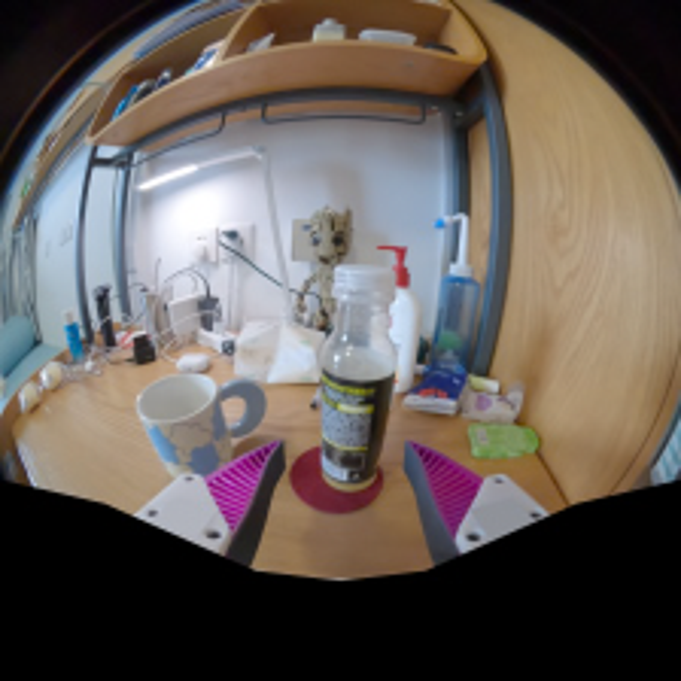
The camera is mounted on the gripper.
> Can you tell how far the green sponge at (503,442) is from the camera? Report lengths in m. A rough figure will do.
It's about 0.25m away.
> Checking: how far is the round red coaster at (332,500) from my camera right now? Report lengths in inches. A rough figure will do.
I'd say 8in.
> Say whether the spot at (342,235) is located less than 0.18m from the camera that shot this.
no
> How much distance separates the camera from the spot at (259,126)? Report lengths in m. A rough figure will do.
The spot at (259,126) sits about 0.44m away.
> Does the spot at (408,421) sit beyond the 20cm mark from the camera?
yes
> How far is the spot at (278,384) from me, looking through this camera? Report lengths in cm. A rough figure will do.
The spot at (278,384) sits about 39cm away.
